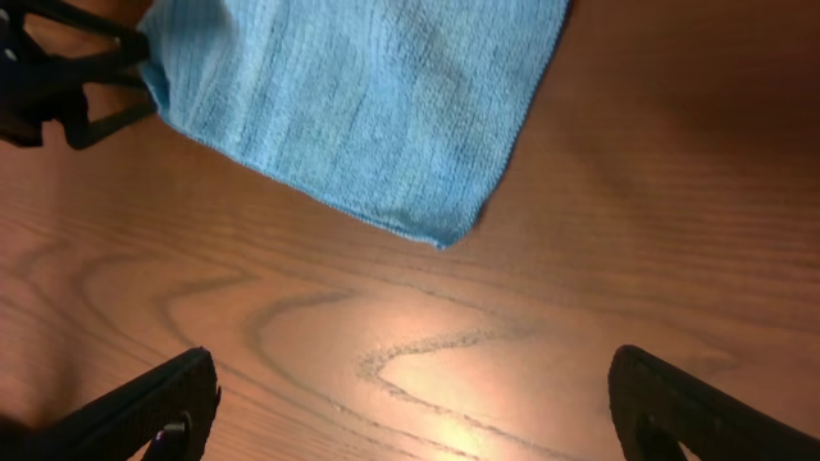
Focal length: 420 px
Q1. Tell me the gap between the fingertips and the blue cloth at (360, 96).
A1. Approximately 20.2 centimeters

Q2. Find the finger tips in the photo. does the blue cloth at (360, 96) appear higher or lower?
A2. Higher

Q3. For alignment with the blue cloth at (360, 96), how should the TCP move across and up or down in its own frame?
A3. Left 2.9 centimeters; up 3.9 centimeters

